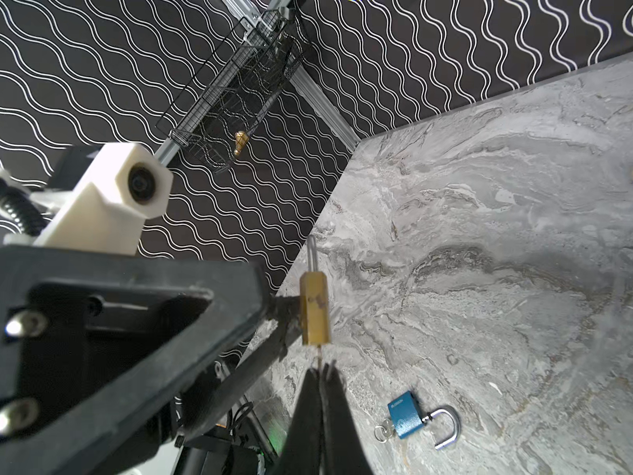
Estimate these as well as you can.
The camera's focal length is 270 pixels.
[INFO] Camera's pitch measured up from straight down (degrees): 60
